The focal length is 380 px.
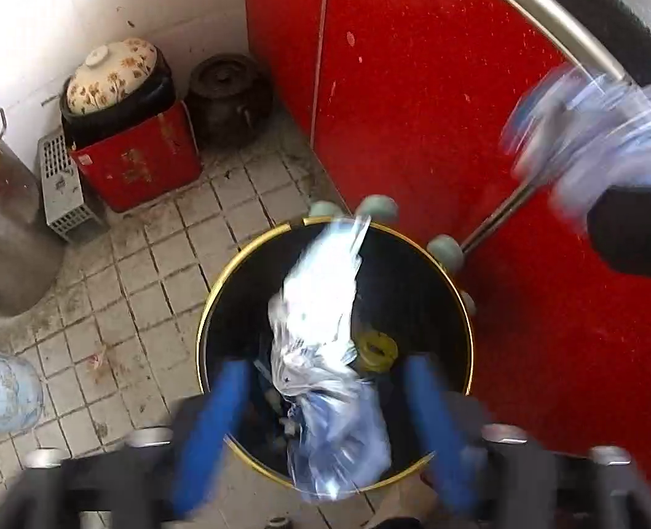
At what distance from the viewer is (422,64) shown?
0.356 meters

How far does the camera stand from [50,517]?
4.7cm

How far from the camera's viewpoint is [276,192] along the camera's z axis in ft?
3.062

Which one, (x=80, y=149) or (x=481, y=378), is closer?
(x=481, y=378)

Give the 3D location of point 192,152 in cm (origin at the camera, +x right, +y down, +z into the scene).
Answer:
(-31.7, -26.8, 83.6)

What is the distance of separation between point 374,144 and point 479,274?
24.7cm

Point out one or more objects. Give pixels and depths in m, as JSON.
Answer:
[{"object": "red cabinet door", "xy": [420, 73], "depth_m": 0.367}, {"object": "black trash bin", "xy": [450, 288], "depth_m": 0.336}]

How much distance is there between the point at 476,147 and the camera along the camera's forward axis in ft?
1.131

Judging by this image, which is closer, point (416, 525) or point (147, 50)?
point (416, 525)

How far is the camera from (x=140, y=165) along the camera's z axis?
0.768m

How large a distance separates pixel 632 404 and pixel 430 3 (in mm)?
428

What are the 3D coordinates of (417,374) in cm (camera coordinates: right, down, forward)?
(2.6, 3.1, 10.3)

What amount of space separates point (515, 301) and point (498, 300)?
3.1 cm

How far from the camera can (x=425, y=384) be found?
0.320 feet

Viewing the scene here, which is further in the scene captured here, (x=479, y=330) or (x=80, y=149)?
(x=80, y=149)

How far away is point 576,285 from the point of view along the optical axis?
11.35 inches

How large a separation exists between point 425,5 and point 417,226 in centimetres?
31.5

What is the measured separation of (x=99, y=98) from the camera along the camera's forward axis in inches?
23.67
